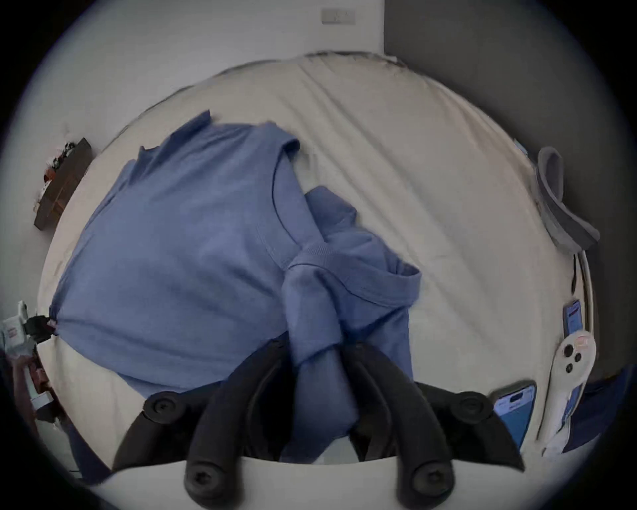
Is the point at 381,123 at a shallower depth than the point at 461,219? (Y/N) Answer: N
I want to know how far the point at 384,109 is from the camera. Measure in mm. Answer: Seen from the camera, the point at 384,109 lies at a depth of 215 mm.
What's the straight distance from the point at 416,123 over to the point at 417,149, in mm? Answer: A string stretched from the point at 416,123 to the point at 417,149 would measure 80 mm.
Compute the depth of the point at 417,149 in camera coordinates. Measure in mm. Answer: Looking through the camera, the point at 417,149 is about 169 mm away.
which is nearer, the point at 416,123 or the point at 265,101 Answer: For the point at 416,123 versus the point at 265,101, closer to the camera is the point at 416,123.
